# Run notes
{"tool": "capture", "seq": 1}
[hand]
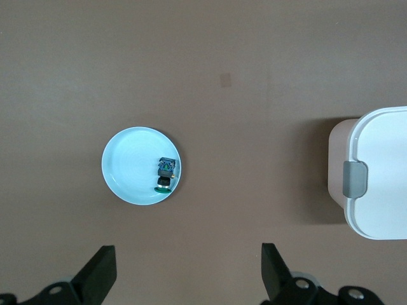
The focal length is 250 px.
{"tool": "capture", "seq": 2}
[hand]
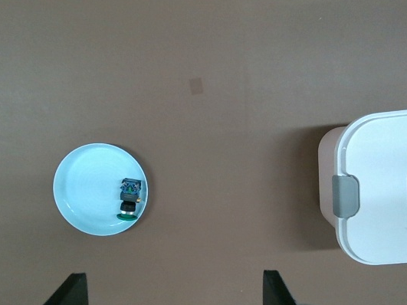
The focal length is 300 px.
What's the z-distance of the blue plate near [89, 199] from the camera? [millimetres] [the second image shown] approx. 583 mm
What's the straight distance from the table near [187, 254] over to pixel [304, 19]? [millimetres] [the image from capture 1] approx. 603 mm
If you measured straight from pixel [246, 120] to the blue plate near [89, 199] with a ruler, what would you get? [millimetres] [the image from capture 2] approx. 345 mm
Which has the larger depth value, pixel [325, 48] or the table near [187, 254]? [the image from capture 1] the table near [187, 254]
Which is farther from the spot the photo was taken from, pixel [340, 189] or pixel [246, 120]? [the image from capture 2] pixel [246, 120]
